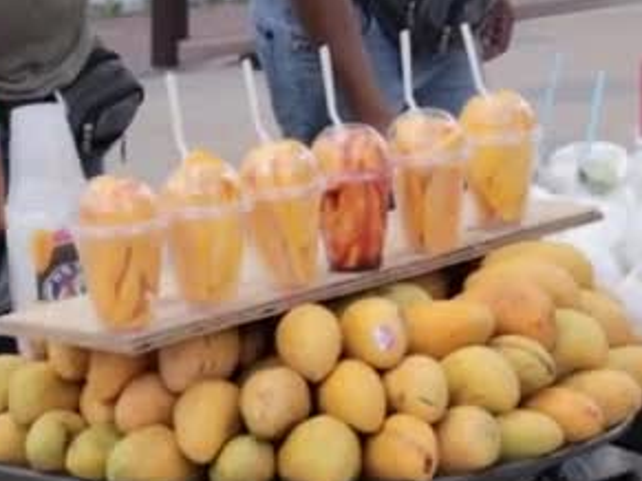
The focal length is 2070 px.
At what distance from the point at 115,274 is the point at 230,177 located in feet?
0.63

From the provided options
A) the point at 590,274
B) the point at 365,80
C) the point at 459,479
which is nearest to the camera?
the point at 459,479

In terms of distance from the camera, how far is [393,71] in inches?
140

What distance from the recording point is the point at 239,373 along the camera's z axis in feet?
7.61

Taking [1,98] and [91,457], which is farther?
[1,98]

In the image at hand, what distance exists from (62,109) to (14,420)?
0.58 metres

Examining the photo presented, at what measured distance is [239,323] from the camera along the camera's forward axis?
2.26 m

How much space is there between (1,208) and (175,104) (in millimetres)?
400

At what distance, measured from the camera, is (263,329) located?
2341 millimetres

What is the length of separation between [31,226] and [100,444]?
1.64ft

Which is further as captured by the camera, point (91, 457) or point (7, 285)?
point (7, 285)

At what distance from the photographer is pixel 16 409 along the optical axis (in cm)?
230

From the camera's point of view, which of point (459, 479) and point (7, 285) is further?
point (7, 285)

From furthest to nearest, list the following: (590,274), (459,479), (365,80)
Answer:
(365,80) → (590,274) → (459,479)

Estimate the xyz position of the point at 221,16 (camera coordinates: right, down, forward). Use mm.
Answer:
(-537, -1211, 11204)

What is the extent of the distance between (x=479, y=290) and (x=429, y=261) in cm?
8

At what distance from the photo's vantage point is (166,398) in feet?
7.38

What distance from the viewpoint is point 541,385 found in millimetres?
2363

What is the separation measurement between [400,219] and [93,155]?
677 mm

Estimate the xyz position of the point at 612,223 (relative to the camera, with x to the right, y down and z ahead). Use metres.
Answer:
(0.43, -0.02, 3.08)

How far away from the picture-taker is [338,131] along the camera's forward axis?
247 cm

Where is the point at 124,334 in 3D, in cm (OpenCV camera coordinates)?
(-21, 10, 220)

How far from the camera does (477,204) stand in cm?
265
